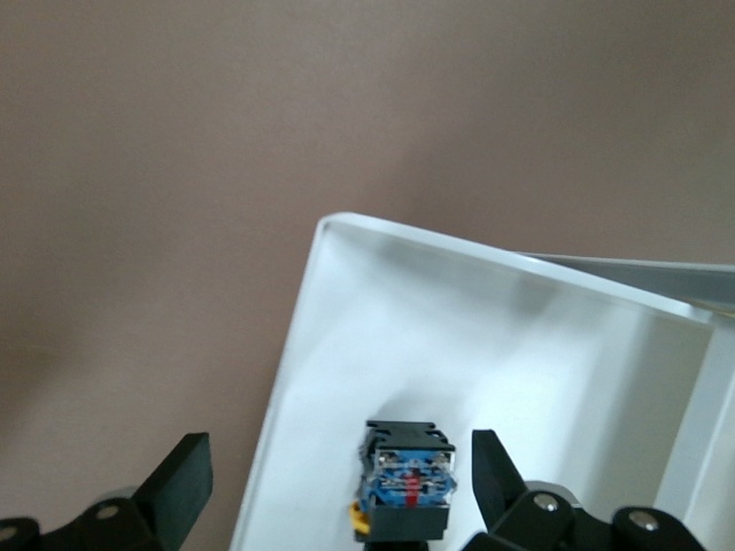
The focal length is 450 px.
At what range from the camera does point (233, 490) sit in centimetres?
34.2

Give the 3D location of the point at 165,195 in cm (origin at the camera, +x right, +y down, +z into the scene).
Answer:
(-14.4, -5.8, 31.2)

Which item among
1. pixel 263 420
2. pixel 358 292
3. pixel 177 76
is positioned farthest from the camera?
pixel 263 420

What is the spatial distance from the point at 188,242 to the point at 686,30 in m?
0.431

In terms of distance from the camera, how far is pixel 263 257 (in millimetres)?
328

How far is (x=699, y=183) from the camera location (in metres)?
0.380

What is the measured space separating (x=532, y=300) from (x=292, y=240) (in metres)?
0.185

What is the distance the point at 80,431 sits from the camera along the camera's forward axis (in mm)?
320

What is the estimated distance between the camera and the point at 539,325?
211mm

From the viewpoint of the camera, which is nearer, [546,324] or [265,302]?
[546,324]

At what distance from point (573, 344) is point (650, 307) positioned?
5.6 centimetres

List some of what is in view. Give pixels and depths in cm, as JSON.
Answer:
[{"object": "button", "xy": [405, 480], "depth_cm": 18.1}]

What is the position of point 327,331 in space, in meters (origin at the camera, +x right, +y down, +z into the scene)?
(-0.019, 0.024, 0.197)

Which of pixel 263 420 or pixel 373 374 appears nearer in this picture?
pixel 373 374

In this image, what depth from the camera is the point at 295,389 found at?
19.8cm

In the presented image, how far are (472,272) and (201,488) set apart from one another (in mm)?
136

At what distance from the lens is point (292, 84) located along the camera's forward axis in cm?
31.7

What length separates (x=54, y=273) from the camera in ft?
1.004
